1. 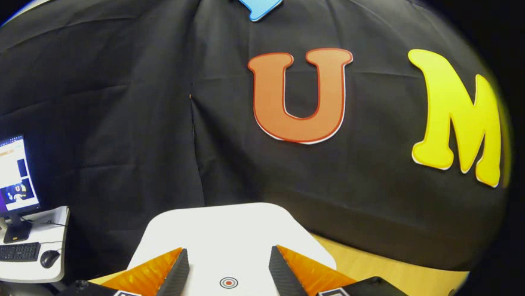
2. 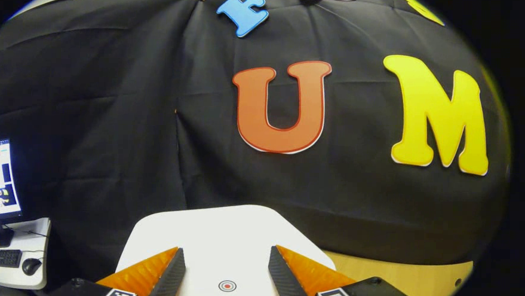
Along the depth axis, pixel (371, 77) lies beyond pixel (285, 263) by 11.0in.
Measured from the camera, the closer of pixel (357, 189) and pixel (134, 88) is pixel (357, 189).
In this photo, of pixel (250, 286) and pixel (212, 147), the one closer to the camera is pixel (250, 286).
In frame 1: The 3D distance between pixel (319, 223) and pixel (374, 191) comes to 7.7in.
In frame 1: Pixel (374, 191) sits 15.3in from the camera.
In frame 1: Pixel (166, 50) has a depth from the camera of 22.4in.
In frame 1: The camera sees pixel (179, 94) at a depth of 25.1in.
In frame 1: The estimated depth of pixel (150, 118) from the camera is 23.3in.
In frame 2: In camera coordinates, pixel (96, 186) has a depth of 18.9in.
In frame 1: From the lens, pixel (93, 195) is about 19.7in away.
